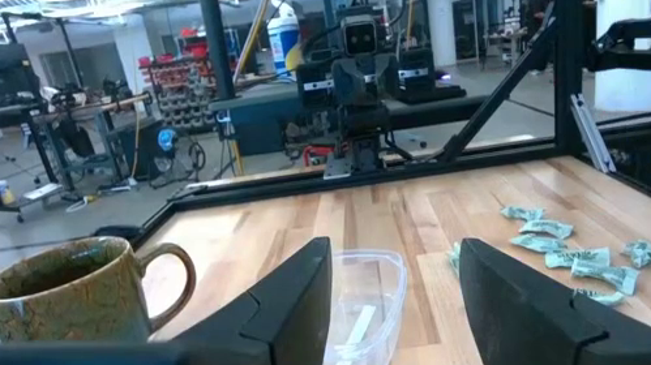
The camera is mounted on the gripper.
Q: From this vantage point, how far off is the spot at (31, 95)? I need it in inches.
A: 135.2 in.
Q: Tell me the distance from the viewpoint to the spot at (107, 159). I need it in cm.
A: 359.5 cm from the camera.
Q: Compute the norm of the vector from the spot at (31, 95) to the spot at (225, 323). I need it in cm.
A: About 411.0 cm.
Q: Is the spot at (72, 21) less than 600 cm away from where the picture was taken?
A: Yes.
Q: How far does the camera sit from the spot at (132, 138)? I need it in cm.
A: The depth is 346.0 cm.
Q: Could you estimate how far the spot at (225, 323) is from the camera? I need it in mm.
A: About 64 mm.
